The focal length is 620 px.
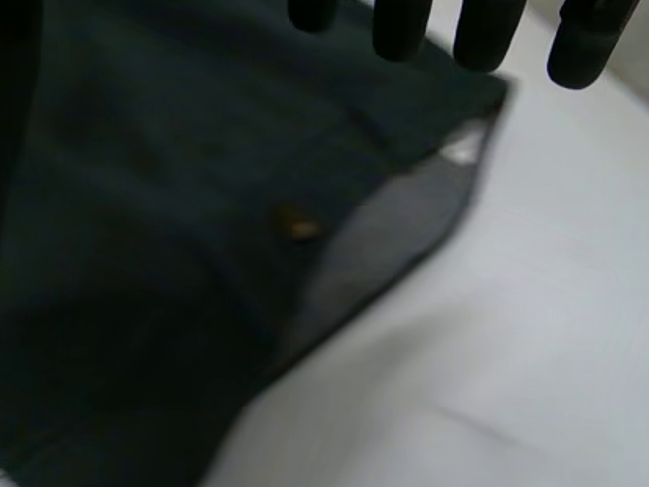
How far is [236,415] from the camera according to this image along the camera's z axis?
20.0cm

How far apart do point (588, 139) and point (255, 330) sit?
379 mm

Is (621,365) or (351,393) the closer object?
(351,393)

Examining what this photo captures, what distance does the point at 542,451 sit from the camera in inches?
9.65

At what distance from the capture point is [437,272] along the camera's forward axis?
0.296 meters

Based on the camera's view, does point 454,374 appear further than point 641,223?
No

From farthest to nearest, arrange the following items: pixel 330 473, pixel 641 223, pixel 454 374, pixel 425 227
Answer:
pixel 641 223
pixel 425 227
pixel 454 374
pixel 330 473

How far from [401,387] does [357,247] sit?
0.231 feet

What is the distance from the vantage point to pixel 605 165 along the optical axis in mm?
478

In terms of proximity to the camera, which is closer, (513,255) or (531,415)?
(531,415)

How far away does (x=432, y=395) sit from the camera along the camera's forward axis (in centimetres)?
24.1

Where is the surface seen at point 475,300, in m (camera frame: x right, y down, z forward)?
(0.070, 0.027, 0.293)

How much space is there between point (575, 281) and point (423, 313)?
11.6 cm

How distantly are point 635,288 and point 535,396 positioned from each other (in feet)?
0.462

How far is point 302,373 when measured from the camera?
0.733ft

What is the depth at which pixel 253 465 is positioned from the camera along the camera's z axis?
0.191m

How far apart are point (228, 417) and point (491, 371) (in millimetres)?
121

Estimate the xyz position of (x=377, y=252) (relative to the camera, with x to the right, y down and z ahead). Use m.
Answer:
(0.024, 0.004, 0.286)

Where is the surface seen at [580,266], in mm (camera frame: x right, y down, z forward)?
(143, 13, 355)

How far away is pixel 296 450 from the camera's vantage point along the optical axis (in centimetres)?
20.1

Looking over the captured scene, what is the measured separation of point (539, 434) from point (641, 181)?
0.312m

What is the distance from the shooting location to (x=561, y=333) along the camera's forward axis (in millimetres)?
304

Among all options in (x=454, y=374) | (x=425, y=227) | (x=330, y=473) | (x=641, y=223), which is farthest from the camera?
(x=641, y=223)
